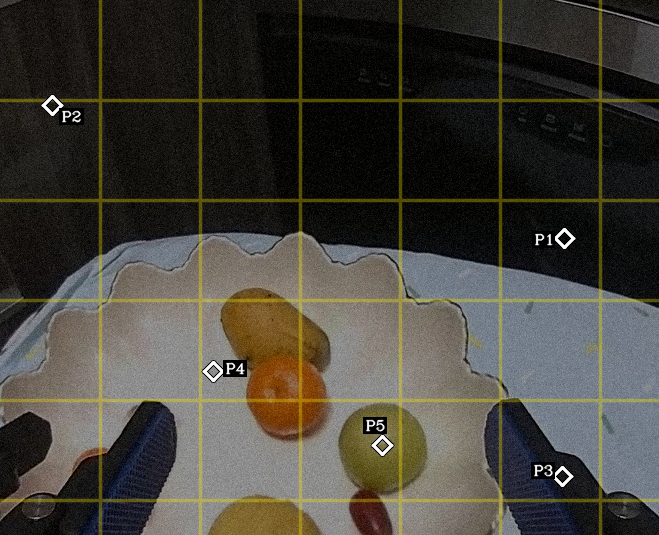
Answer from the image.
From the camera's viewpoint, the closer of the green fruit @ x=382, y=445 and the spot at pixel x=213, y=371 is the green fruit @ x=382, y=445.
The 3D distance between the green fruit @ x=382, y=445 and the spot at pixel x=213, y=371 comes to 14.1 cm.
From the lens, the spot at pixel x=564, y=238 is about 45.1 cm away.
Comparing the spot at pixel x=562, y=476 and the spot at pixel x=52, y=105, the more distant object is the spot at pixel x=52, y=105.
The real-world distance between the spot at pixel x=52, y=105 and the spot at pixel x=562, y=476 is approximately 56.0 cm.
